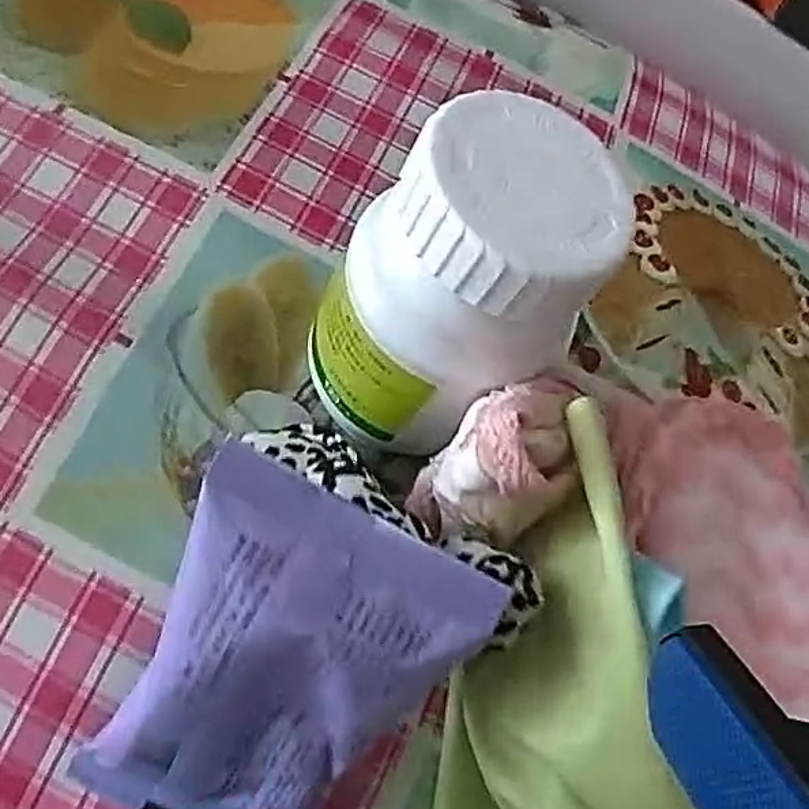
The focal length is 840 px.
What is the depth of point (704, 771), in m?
0.09
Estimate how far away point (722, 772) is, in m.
0.08
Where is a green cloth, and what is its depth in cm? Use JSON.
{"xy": [554, 738], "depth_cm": 16.8}
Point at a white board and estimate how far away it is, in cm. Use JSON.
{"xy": [691, 17], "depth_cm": 35.7}
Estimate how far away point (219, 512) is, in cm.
15.7
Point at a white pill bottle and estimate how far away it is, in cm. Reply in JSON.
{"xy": [473, 275], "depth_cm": 16.4}
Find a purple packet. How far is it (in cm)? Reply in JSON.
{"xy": [296, 657], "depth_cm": 15.7}
